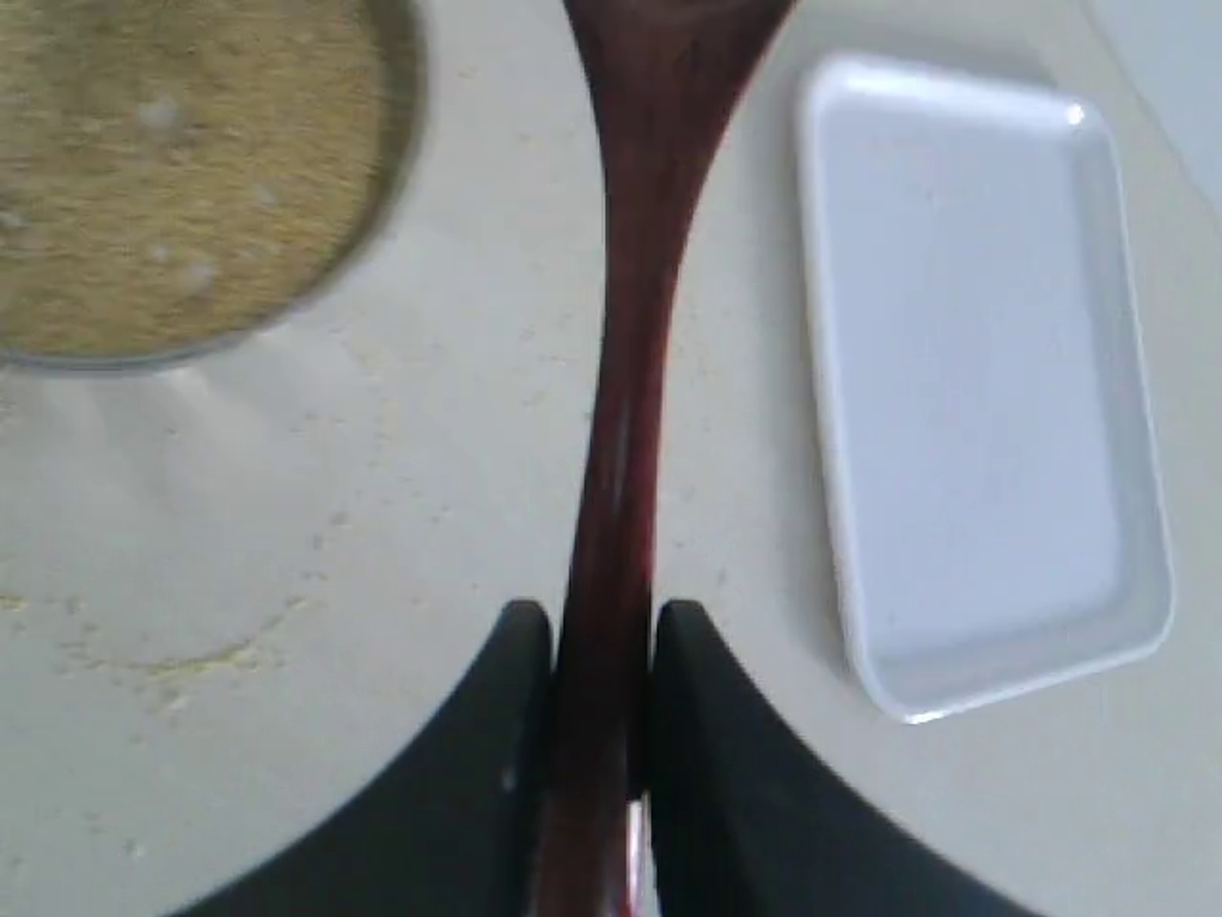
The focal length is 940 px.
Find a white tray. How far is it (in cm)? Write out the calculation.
Location: (990, 467)
Opposite edges: (940, 70), (1019, 692)
Apparent size = sqrt((1019 - 940)^2 + (692 - 70)^2) = 627 px
True size ≈ 25.5 cm
Distance = focal length * true size / apparent size = 940 * 25.5 / 627 = 38.2 cm
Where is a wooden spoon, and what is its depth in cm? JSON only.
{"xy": [669, 62], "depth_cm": 11.4}
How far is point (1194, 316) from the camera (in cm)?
48.7
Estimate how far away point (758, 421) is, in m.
0.342
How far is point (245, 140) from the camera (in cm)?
22.5
